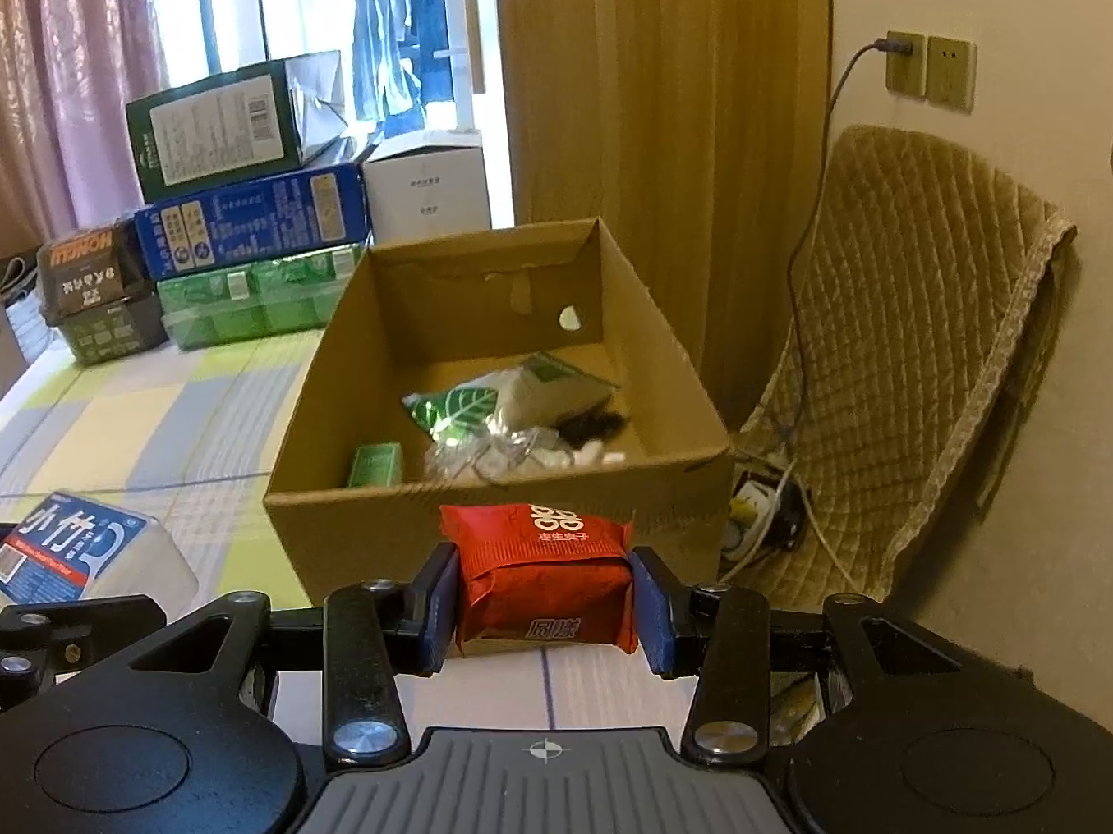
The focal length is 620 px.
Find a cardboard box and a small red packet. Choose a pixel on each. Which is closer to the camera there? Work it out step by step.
Cardboard box: at (439, 313), depth ≈ 54.8 cm
Small red packet: at (544, 572), depth ≈ 12.3 cm
Depths: 12.3 < 54.8
Closer to the camera: small red packet
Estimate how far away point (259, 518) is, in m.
0.424
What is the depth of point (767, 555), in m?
0.757
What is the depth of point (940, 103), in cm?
55.9
